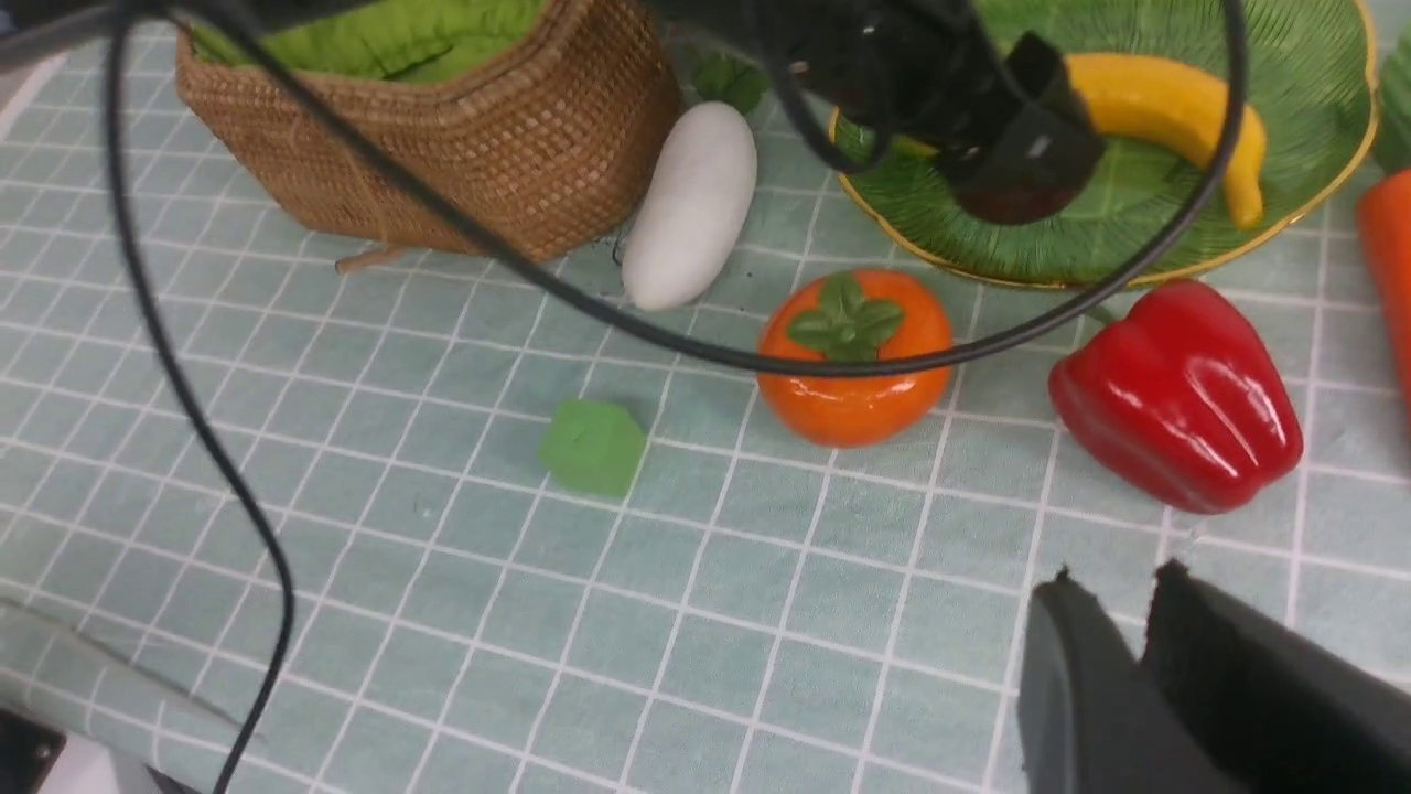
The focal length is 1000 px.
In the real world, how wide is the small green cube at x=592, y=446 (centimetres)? 5.0 cm
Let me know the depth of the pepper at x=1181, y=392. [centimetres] 37.6 cm
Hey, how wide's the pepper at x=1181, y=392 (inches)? 2.9 in
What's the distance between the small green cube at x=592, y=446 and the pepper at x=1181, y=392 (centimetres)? 25.5 cm
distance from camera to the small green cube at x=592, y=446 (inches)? 18.7 in
